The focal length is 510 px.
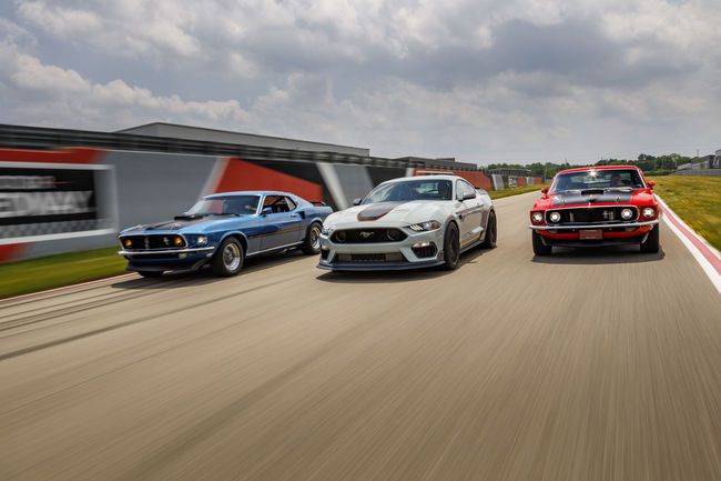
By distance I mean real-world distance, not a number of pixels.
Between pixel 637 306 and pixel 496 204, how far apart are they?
21.5 m

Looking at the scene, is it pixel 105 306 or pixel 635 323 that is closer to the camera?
pixel 635 323

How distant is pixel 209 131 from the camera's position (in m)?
37.7

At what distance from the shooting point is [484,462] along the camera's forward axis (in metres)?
2.21

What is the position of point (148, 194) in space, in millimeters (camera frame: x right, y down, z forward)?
(-5604, -1200, 13531)

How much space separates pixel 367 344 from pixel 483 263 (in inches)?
169

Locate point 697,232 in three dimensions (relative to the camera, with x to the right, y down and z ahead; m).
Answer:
(6.95, -0.16, 10.59)

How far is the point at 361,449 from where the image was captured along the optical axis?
237 centimetres

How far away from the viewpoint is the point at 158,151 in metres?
14.8

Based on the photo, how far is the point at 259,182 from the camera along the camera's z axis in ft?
56.4

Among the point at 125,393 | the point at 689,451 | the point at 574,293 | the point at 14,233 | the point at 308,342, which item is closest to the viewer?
the point at 689,451

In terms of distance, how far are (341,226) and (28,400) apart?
4.52 metres

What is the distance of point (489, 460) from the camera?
222 centimetres

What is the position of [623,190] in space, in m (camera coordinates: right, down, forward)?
(4.38, -0.83, 8.52)

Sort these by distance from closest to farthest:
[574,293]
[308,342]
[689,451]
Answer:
[689,451]
[308,342]
[574,293]

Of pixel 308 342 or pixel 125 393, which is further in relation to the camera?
pixel 308 342

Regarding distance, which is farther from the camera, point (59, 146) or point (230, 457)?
point (59, 146)

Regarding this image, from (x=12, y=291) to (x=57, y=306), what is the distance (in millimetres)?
1884

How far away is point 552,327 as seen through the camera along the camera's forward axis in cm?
425

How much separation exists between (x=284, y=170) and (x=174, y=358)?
1509 centimetres

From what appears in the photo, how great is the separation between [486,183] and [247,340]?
1794 inches

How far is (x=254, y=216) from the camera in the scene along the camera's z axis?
904cm

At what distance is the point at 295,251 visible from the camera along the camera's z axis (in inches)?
454
